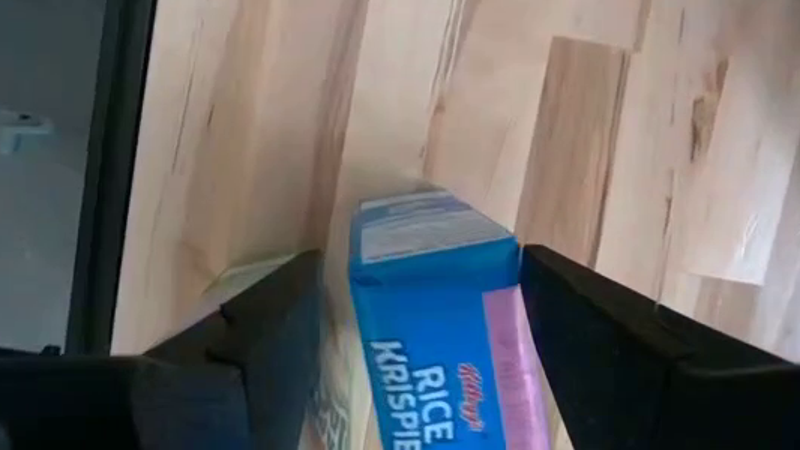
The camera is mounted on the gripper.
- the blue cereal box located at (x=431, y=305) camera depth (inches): 4
